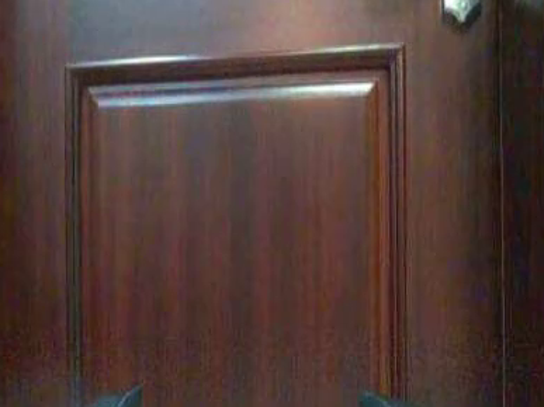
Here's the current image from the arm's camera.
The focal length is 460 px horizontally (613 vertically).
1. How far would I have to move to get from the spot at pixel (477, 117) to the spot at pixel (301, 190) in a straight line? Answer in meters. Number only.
0.232
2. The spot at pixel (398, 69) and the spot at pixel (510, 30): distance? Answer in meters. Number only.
0.130
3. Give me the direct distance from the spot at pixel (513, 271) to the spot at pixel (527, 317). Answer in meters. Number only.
0.047
